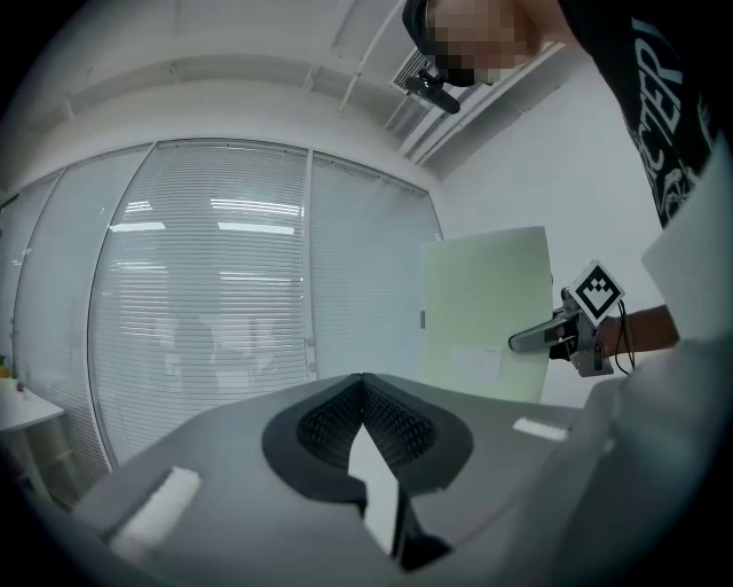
**Question:** Estimate how far the point at 364,171 lies from the point at 431,197 in the physical scene. No need to be exact.
**Answer:** about 681 millimeters

**Question:** Is the gap between the camera and the point at 243,311 smaller than 1000 millimeters? Return a boolean.
**Answer:** true

**Question:** Is the point at 364,171 nearer to the camera than the point at 299,162, or the other way round?
**Answer:** the point at 299,162

**Question:** I'm trying to tell which is farther from the camera, the point at 385,166 or the point at 376,250.
**Answer:** the point at 385,166

**Question:** Of the two, the point at 351,138 and the point at 431,197, which is closest to the camera?
**Answer:** the point at 351,138

**Question:** Distance of the point at 351,138 relative to the point at 299,162? No need to be exact.
**Answer:** about 614 millimeters

**Question:** What's the 3D distance the point at 385,166 to the point at 243,311? No need to be exact.
**Answer:** about 1430 millimeters

